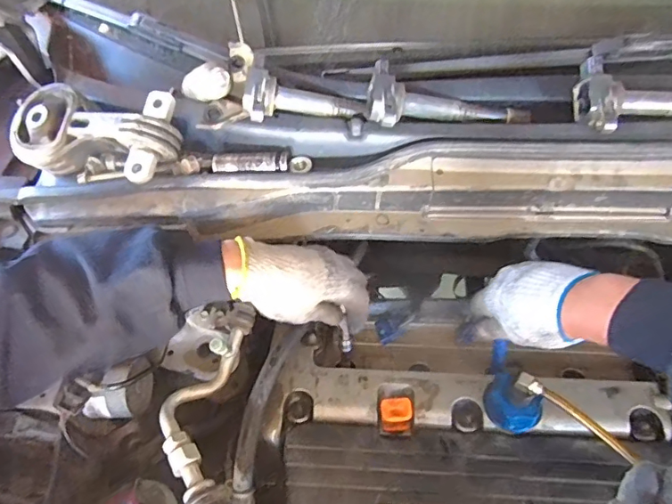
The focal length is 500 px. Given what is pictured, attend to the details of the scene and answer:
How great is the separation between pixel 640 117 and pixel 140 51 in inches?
23.00

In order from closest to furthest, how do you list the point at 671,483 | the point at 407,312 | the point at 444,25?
the point at 671,483, the point at 444,25, the point at 407,312

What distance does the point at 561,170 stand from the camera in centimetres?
52.0

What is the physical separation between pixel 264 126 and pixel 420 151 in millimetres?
168

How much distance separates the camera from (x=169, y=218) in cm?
54.4

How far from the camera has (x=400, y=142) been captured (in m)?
0.519

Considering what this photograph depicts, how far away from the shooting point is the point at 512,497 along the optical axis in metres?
0.506

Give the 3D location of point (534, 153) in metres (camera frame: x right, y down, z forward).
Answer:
(0.195, -0.097, 0.495)

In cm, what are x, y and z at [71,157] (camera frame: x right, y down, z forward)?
(-29.4, -10.6, 55.9)

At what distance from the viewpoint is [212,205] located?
0.531 metres

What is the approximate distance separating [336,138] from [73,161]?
0.295m

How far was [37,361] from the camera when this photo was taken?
0.453 metres

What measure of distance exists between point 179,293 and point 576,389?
0.452 meters

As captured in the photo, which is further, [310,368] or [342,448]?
[310,368]

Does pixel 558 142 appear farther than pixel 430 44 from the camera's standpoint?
No

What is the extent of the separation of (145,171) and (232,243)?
0.120 m

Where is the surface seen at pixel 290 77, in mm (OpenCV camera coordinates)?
(-50, -190, 549)

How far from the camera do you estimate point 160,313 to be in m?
0.479

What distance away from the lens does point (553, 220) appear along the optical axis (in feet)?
1.807

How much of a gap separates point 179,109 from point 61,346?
28.0 cm

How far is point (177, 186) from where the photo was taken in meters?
0.528

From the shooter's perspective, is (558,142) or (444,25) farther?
(444,25)

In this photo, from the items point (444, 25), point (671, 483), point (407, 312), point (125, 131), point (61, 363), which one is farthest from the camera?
point (407, 312)
